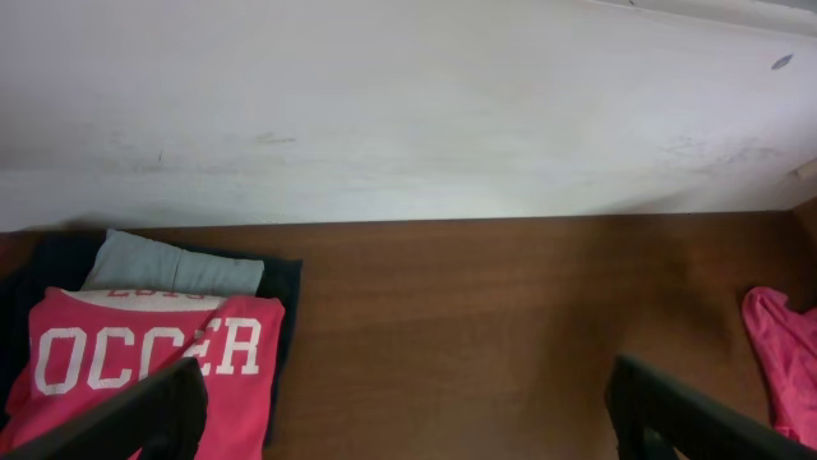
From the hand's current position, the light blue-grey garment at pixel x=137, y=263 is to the left.
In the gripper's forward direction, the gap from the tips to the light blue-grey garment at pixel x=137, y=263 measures 0.268 m.
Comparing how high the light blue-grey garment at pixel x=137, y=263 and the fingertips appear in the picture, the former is higher.
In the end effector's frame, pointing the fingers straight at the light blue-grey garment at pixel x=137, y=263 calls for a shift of 0.260 m to the left and 0.130 m down.
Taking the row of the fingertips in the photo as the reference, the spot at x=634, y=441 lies below it.
